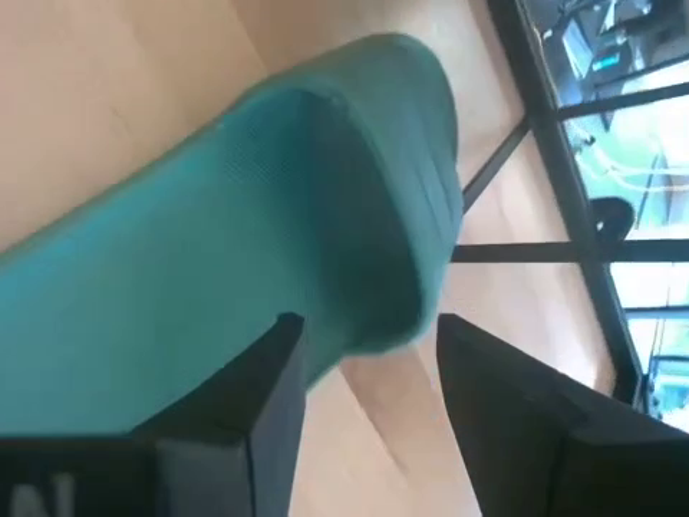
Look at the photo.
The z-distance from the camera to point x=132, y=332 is 141 millimeters.
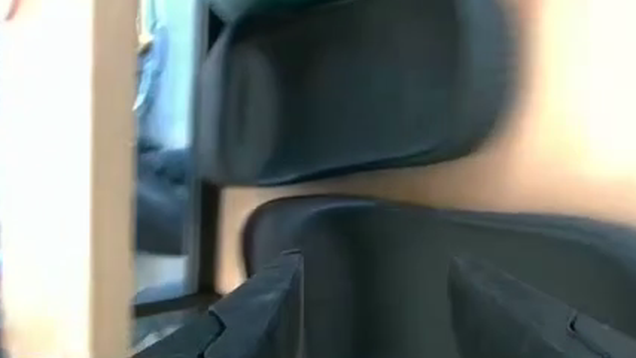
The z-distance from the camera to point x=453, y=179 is 199 millimeters.
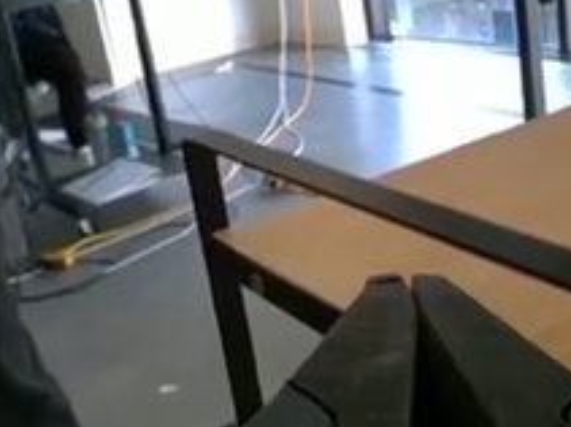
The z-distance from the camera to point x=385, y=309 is 93 millimeters.
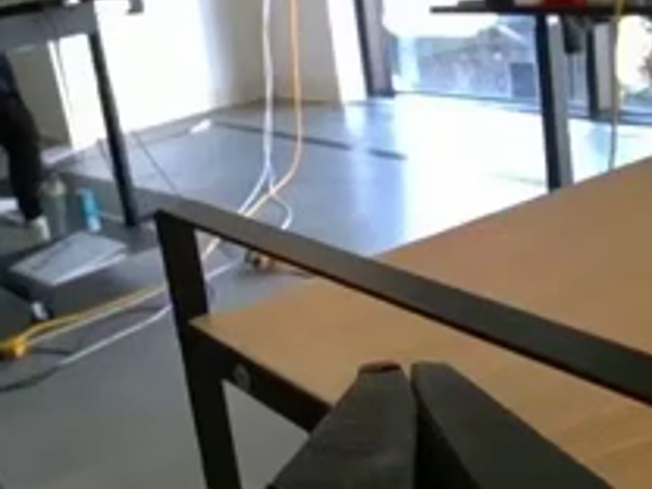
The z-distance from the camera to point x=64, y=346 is 2661 millimeters.
